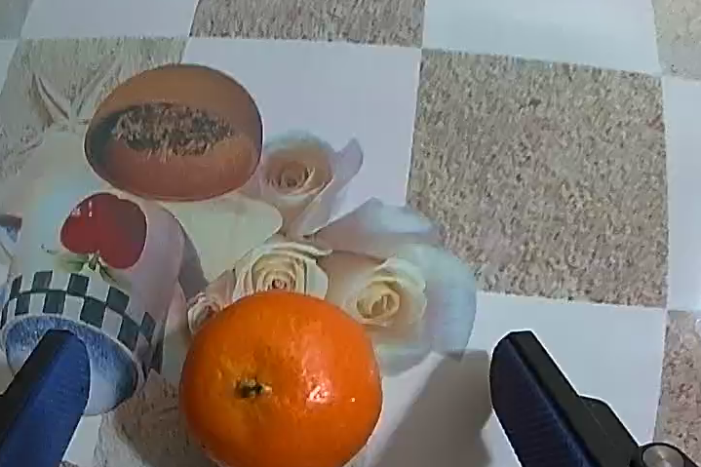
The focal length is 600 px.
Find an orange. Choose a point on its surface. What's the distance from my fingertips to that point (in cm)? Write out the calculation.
Where the fingertips would meet: at (289, 343), depth ≈ 12.9 cm
Orange: at (281, 389), depth ≈ 10.0 cm
Ahead = object depth − fingertip depth = 10.0 − 12.9 = -2.9 cm
Right of the fingertips ≈ -0.2 cm
Down from the fingertips ≈ 0.0 cm
Straight-line distance = √(ahead² + right² + down²) = √((-2.9)² + (-0.2)² + 0.0²) = 2.9 cm
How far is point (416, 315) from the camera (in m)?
0.131
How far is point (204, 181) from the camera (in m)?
0.154
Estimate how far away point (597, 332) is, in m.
0.119
